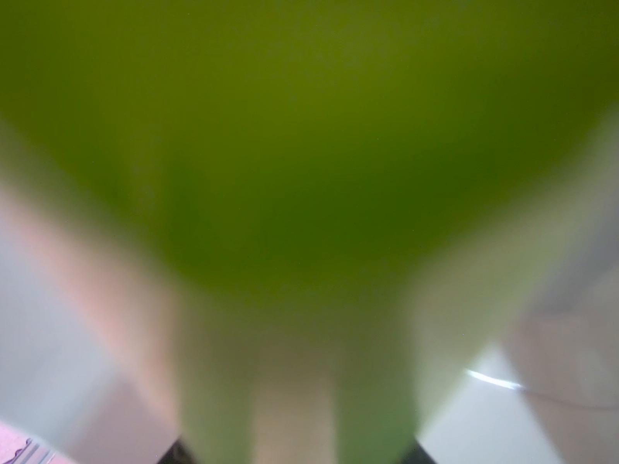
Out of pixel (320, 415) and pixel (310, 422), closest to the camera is pixel (320, 415).
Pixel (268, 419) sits 10.6 cm from the camera.
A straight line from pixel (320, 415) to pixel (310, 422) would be 6.6 cm long.
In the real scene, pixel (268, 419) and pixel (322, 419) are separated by 5.1 cm, point to point.
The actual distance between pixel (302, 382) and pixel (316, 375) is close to 0.7 cm.
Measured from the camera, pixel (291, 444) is 11.7 cm away.
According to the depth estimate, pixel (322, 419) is 6.7 cm from the camera.
